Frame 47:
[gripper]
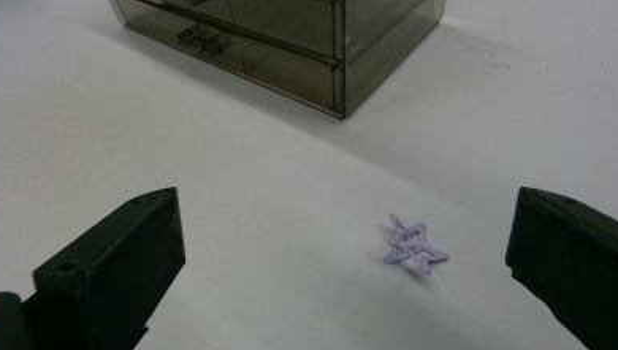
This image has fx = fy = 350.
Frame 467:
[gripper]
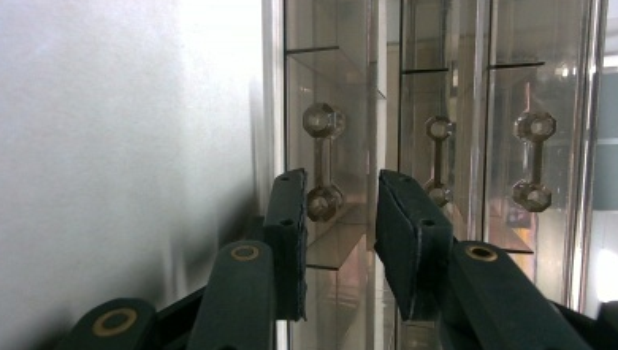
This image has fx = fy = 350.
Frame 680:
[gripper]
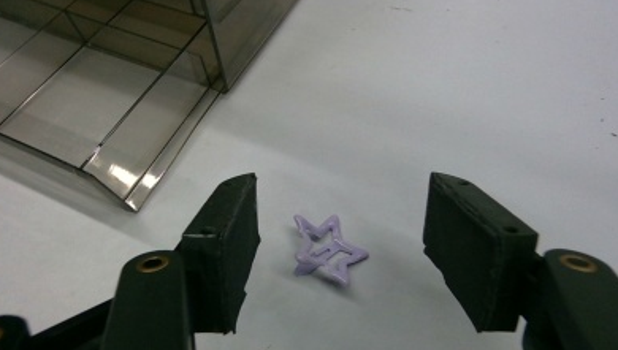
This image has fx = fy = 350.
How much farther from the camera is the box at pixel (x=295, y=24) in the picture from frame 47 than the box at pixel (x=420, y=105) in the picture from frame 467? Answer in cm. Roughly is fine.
4
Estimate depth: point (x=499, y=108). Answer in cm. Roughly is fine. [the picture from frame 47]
19
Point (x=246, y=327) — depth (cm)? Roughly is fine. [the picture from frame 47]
13
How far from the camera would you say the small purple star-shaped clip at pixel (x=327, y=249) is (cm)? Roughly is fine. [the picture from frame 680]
12
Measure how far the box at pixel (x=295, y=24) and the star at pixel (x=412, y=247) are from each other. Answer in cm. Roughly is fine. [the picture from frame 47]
12
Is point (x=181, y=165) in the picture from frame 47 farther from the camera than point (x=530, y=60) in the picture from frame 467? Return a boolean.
True
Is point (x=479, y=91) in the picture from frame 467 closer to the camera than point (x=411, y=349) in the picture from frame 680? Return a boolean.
False
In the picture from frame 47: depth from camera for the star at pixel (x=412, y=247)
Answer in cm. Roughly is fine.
14
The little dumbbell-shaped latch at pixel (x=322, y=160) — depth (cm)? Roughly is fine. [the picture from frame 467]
10
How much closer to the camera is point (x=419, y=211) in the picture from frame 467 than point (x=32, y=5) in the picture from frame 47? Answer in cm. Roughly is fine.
28
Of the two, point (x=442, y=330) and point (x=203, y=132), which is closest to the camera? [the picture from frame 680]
point (x=442, y=330)
